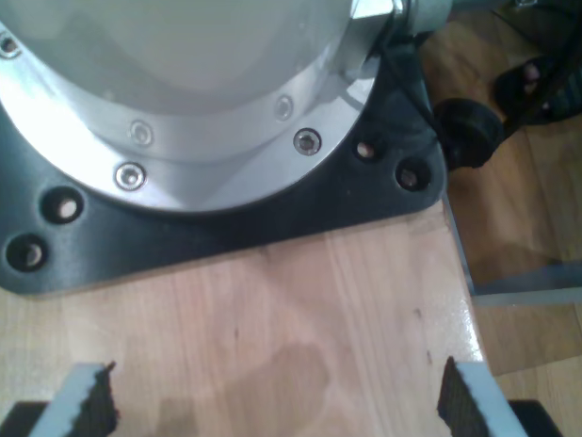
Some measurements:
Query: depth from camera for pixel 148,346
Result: 17.9 cm
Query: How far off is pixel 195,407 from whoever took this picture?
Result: 17.8 cm
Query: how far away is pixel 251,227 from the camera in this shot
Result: 16.7 cm
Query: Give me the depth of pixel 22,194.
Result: 17.6 cm
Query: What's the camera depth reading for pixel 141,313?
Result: 18.0 cm
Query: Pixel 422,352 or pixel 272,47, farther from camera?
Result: pixel 422,352
